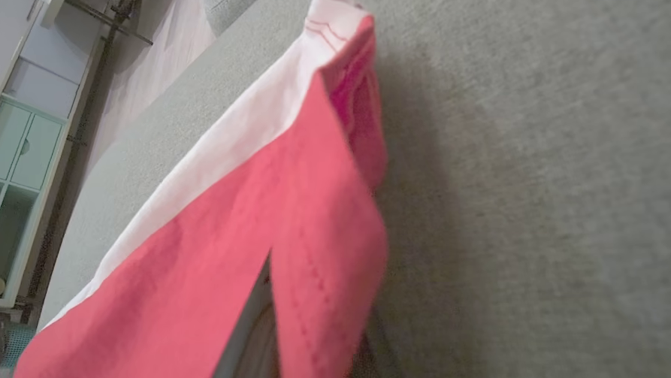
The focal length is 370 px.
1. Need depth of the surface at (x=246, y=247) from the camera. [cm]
12.7cm.
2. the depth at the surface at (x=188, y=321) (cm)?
Close to 13.2cm.
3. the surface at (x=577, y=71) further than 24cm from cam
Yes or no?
no
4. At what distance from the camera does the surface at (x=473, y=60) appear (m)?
Roughly 0.119m from the viewpoint.
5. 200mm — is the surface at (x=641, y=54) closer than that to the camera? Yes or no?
yes
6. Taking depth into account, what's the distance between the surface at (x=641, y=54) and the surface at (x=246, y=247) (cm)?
12.0cm
